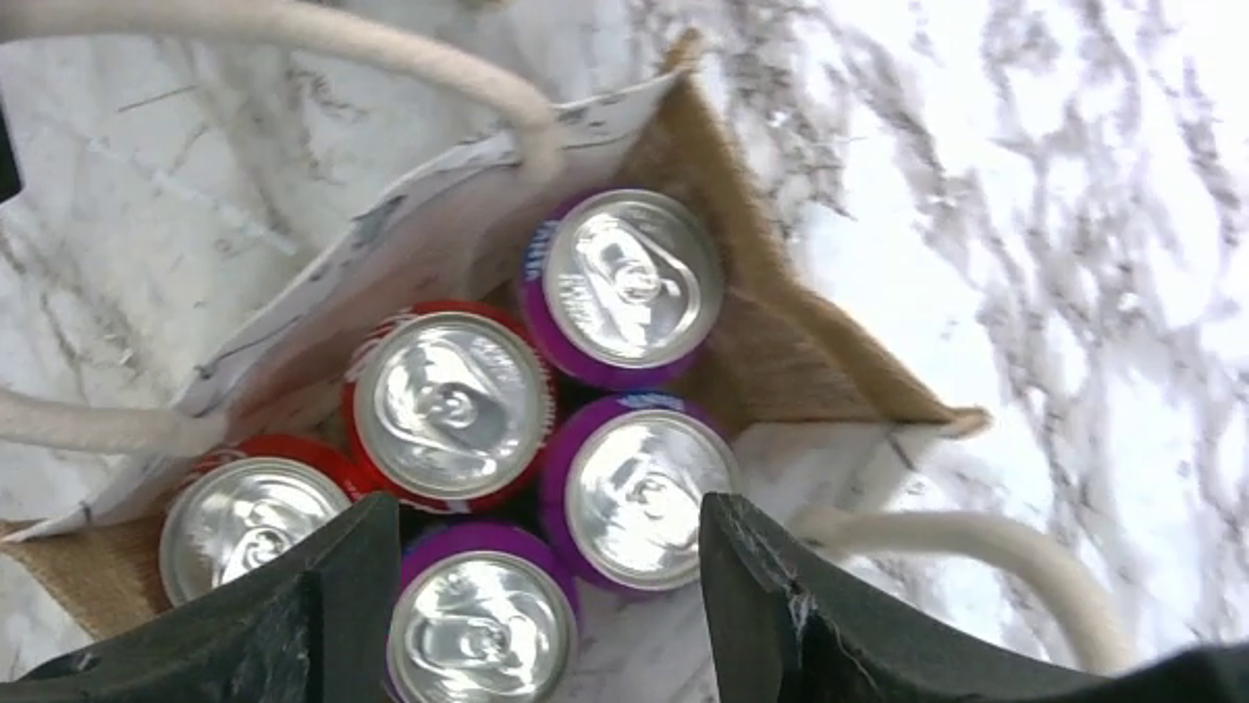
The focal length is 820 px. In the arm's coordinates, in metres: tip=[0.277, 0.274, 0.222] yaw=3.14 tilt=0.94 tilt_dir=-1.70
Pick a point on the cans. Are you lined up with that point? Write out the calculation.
Cans: pixel (639, 491)
Going straight down, the gripper lands at: (504, 483)
Offset right in the picture: about 0.040 m
Offset up in the picture: about -0.003 m
Picture right, in the arm's axes = (cos(yaw), sin(yaw)) = (cos(3.14), sin(3.14)) = (-1.000, 0.002)
Picture up, in the arm's axes = (-sin(yaw), cos(yaw)) = (-0.002, -1.000)
Move = offset right * picture right + offset up * picture up = 0.040 * (-1.000, 0.002) + (-0.003) * (-0.002, -1.000) = (-0.040, 0.003) m
Goal = tip + move = (0.277, 0.274) + (-0.040, 0.003) = (0.237, 0.277) m
Length of the move = sqrt((-0.040)^2 + 0.003^2) = 0.040 m
Lined up (within 0.02 m)? 0.040 >= 0.02, so no
